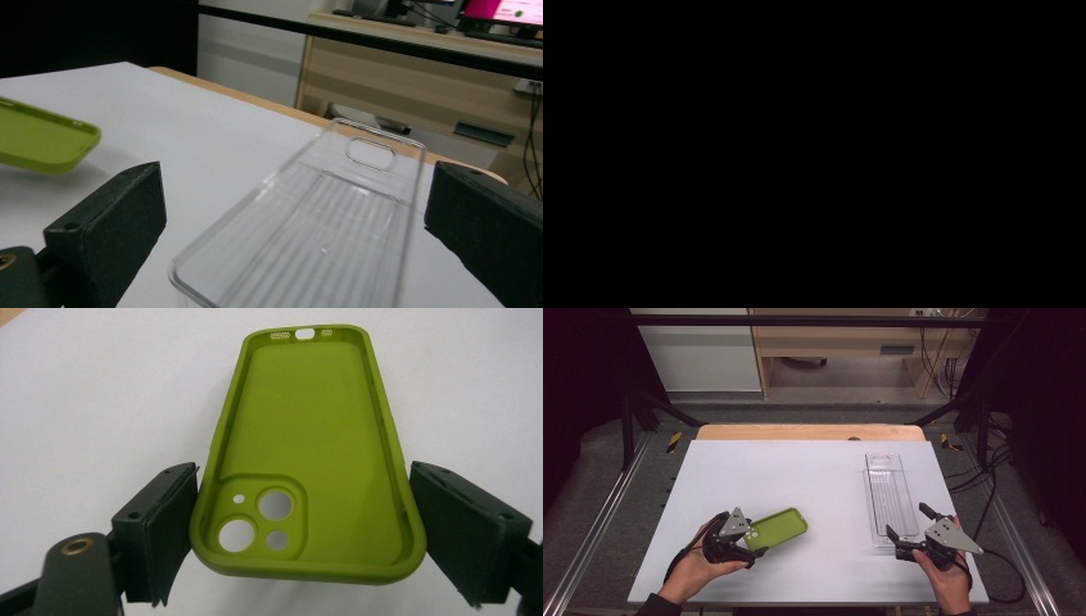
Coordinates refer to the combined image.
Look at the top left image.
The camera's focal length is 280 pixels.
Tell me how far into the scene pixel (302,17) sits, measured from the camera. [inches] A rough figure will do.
About 55 inches.
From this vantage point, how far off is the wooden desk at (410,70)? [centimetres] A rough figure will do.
About 128 centimetres.
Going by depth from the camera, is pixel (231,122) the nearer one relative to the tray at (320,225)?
No.
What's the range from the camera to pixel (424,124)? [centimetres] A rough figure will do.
About 134 centimetres.
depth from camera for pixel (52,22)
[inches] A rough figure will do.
About 46 inches.
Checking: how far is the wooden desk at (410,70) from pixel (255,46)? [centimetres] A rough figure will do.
About 84 centimetres.
